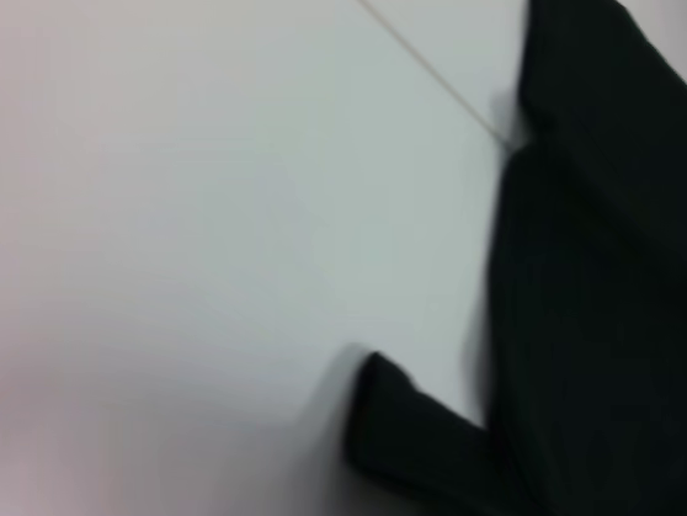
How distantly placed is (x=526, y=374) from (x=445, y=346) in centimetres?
4.7

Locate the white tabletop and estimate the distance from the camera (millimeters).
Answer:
(187, 195), 264 millimeters

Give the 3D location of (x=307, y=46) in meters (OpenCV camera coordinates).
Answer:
(-0.016, -0.094, 0.332)

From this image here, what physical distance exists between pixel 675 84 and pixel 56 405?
0.54m

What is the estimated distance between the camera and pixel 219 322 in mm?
256

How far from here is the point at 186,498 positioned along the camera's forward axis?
0.23 metres

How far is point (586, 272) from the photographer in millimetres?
427

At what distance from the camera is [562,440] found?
35.9cm

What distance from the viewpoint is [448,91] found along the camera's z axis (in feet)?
1.31

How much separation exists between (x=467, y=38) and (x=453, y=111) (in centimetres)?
5.8

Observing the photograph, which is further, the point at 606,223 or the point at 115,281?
the point at 606,223

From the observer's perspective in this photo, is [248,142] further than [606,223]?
No

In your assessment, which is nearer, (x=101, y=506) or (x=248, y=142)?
(x=101, y=506)

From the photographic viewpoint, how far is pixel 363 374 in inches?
11.59

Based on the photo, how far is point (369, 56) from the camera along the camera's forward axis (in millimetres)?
361

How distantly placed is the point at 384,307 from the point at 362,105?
0.319ft

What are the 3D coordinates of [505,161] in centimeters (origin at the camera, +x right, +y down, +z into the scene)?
(8.9, -5.3, 41.5)

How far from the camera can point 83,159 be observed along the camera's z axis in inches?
9.45
